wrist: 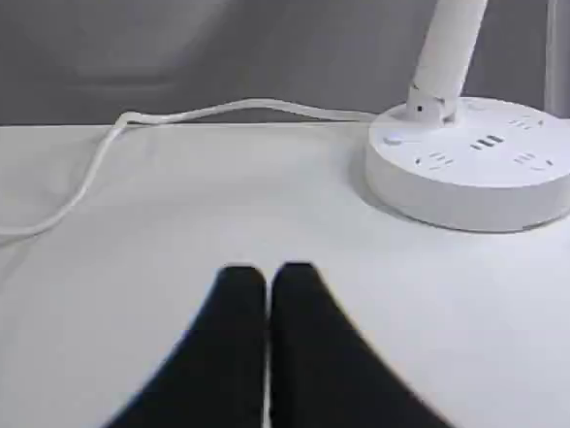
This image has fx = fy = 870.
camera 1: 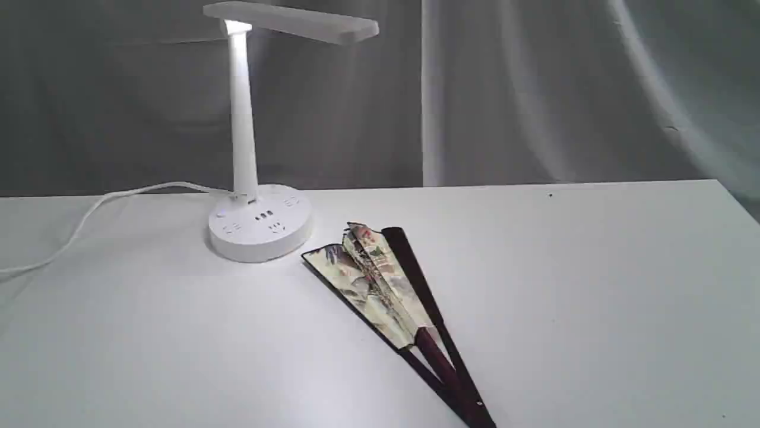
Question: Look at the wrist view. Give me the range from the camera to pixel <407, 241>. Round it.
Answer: 55 cm

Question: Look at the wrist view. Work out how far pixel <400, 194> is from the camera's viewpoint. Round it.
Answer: 58 cm

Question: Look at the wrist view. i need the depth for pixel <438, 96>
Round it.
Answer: 61 cm

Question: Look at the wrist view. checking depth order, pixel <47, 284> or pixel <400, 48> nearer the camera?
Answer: pixel <47, 284>

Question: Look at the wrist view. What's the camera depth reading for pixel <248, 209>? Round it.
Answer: 59 cm

